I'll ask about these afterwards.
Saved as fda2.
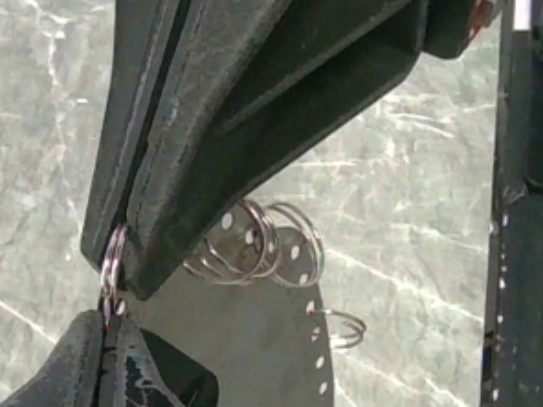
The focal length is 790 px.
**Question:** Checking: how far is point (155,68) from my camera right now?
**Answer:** Approx. 13.8 centimetres

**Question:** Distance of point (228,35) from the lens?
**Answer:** Approx. 13.1 centimetres

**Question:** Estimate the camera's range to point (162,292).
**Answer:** Approx. 17.1 centimetres

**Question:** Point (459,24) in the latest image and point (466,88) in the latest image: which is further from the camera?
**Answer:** Point (466,88) in the latest image

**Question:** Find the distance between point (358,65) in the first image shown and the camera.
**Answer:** Approx. 17.4 centimetres

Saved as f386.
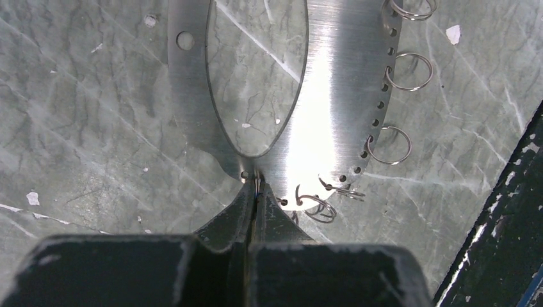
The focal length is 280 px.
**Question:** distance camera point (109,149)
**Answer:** Approx. 14.4 centimetres

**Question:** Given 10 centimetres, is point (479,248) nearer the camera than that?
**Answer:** No

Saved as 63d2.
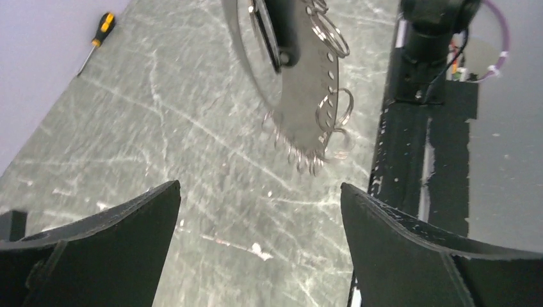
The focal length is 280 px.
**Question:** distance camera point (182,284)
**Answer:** Approx. 37.9 centimetres

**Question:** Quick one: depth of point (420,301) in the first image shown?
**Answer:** Approx. 44.4 centimetres

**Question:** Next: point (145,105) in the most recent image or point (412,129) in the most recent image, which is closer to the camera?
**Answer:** Point (412,129) in the most recent image

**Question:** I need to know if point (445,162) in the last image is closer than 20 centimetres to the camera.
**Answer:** No

